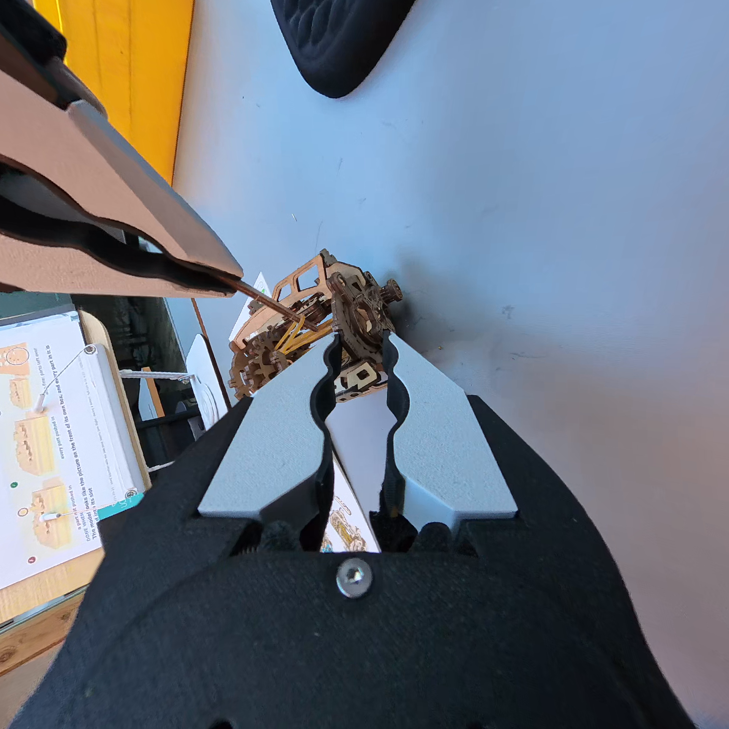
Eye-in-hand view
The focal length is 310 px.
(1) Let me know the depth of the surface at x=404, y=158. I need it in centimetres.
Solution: 16.4 cm or so.
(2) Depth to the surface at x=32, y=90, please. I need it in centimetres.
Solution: Estimated at 7.4 cm.
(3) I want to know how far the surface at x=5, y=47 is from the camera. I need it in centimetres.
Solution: Roughly 6.8 cm.
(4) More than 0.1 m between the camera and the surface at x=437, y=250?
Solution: yes
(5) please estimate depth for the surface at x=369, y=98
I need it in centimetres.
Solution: It's roughly 17.2 cm from the lens.
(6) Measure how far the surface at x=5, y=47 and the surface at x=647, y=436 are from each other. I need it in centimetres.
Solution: About 21.4 cm, straight-line.
